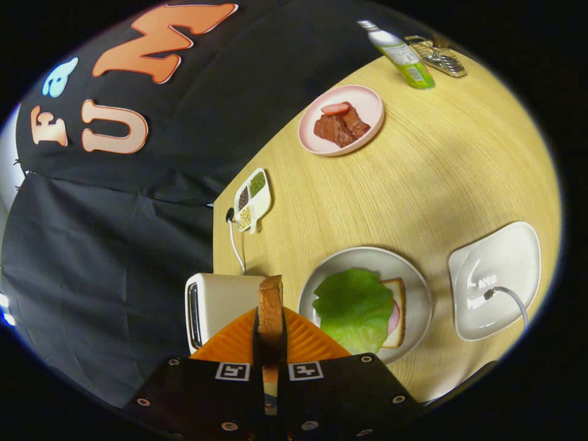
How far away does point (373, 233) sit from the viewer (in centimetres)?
28.1

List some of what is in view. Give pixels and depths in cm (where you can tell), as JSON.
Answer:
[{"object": "metal rack", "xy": [440, 56]}, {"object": "wooden table", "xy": [456, 159]}, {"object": "white toaster", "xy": [216, 303], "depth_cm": 28.0}, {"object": "green bottle", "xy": [401, 54]}, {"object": "grey plate", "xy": [412, 279], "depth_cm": 20.6}, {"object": "pink plate", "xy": [372, 98], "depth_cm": 29.5}]

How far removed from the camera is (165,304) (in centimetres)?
73.4

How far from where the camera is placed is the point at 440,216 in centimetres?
21.2

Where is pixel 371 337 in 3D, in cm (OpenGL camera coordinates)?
(10.5, -16.8, -20.3)

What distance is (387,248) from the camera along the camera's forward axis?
26.0 centimetres

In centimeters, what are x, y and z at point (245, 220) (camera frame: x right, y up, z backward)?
(-12.7, 0.1, -52.2)

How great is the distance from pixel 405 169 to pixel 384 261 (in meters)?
0.157

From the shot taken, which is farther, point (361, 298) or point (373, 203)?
point (373, 203)

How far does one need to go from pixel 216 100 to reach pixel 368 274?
23.48 inches

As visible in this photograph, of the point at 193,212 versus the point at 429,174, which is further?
the point at 193,212

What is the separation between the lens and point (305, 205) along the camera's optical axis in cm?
40.0

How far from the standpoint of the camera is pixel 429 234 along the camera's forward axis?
0.720ft

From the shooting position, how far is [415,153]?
249mm

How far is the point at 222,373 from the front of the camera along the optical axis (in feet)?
0.180

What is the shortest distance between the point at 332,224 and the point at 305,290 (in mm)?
135

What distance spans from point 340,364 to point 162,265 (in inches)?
39.13

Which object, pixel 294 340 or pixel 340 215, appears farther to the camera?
pixel 340 215
